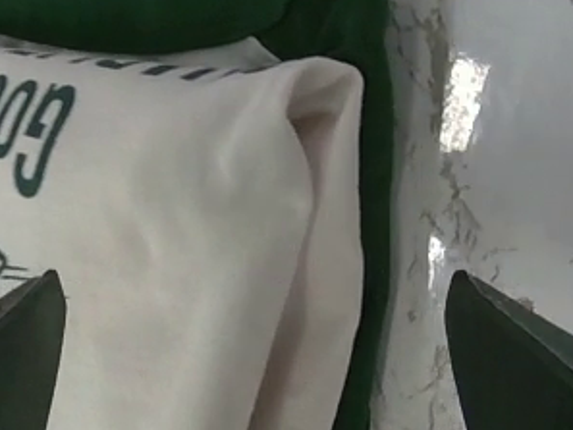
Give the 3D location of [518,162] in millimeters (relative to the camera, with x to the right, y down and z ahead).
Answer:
(51, -11, 166)

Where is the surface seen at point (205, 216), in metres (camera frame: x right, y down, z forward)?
(-0.017, 0.000, 0.162)

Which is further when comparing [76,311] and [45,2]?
[45,2]

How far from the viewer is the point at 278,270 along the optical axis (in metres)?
0.16

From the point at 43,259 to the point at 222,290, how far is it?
2.06 inches

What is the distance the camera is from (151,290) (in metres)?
0.17

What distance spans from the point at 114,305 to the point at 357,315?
2.20 inches

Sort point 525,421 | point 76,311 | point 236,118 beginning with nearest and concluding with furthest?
1. point 525,421
2. point 236,118
3. point 76,311

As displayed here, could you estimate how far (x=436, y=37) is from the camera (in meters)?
0.17

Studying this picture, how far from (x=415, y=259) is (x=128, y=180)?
71mm

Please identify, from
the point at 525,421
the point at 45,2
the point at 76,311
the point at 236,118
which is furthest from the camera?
the point at 45,2

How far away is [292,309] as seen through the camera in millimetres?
171

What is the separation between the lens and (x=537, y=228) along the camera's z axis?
0.548ft

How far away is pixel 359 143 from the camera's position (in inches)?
6.71

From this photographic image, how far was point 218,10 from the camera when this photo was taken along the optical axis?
19.4cm

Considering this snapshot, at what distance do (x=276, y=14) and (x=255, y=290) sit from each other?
67 mm

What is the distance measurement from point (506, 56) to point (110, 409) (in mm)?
118

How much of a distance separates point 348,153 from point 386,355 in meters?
0.06

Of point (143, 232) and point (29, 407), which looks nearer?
point (29, 407)

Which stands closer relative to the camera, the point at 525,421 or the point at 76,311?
the point at 525,421

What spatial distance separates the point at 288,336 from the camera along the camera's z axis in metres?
0.17

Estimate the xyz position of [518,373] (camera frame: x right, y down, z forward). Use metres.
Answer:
(0.034, 0.023, 0.113)

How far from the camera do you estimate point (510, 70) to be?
16.3 cm
